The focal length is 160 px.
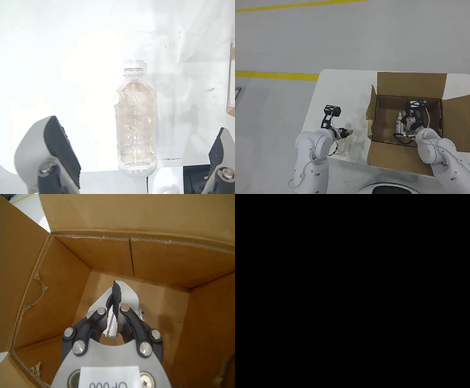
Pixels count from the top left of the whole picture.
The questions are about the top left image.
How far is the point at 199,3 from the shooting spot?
24.1 centimetres

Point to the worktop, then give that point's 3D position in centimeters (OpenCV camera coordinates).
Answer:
(35, 45), at (-13.4, -8.3, 28.6)

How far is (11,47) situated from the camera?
0.958 feet

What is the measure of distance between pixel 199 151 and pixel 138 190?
2.878 ft

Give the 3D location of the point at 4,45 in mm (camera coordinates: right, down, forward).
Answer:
(-188, -85, 293)

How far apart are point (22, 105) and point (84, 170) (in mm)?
167

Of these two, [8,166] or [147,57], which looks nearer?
[147,57]

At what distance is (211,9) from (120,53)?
0.157 m

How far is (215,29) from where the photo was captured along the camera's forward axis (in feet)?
0.795

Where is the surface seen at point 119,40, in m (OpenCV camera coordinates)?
(0.003, -0.089, 0.267)

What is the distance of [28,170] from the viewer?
0.081 metres

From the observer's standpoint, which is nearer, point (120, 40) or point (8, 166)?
point (120, 40)

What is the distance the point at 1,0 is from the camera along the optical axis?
28.3cm

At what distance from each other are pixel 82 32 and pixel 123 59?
0.248 ft

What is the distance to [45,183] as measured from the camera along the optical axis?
0.230ft

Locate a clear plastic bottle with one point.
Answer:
[135,121]

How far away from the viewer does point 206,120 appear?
0.265 m

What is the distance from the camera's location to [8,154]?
327mm
